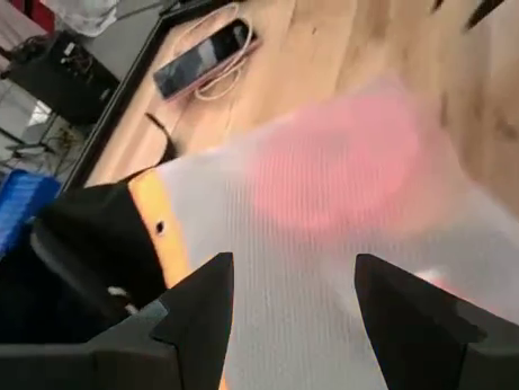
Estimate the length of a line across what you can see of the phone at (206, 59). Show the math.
Physical size: about 14.3 cm
Opposite edges: (159, 90), (248, 32)
Apparent size = sqrt((248 - 159)^2 + (90 - 32)^2) = 106 px
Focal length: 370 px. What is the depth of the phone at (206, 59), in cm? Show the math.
Depth = focal length * physical size / apparent size = 370 * 14.3 / 106 = 49.9 cm
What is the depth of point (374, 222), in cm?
26.5
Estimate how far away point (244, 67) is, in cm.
47.1
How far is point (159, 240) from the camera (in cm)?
28.2
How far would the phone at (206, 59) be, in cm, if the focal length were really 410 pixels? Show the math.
Depth = focal length * physical size / apparent size = 410 * 14.3 / 106 = 55.3 cm
